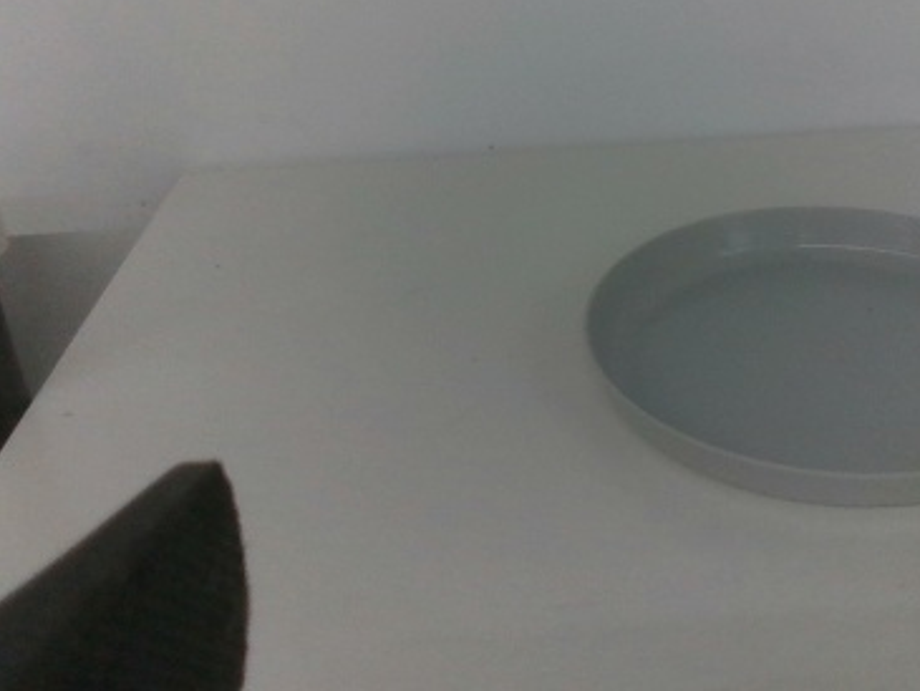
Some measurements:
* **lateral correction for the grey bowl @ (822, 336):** Right
